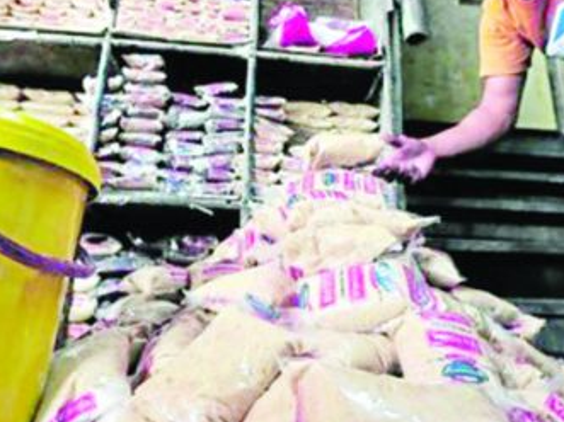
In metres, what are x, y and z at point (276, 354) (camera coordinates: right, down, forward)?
(-0.01, 0.22, 0.94)

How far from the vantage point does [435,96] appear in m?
4.81

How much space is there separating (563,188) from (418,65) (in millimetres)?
2229

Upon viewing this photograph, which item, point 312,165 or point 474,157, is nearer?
point 312,165

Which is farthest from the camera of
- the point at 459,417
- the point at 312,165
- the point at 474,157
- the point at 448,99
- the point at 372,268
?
the point at 448,99

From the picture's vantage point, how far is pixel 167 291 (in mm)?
1586

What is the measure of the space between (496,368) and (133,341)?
2.34 ft

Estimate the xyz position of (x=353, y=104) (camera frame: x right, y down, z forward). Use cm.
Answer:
(37, -56, 290)

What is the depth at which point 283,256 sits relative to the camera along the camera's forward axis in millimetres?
1440

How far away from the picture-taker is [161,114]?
2.52 meters

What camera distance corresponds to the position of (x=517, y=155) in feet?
10.4

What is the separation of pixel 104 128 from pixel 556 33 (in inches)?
70.4

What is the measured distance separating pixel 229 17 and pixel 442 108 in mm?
2564

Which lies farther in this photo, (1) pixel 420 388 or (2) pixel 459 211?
(2) pixel 459 211

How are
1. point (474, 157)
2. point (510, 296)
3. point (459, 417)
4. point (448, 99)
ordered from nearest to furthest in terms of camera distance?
point (459, 417), point (510, 296), point (474, 157), point (448, 99)

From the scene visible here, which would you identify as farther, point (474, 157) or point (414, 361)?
point (474, 157)

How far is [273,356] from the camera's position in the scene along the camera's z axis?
939 mm

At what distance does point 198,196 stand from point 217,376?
146 cm

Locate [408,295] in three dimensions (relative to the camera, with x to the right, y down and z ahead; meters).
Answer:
(0.26, 0.17, 1.22)

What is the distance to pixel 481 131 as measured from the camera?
68.0 inches

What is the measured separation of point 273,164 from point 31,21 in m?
1.31

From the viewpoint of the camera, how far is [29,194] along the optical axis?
0.87 m

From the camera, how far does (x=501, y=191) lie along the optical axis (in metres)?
2.96
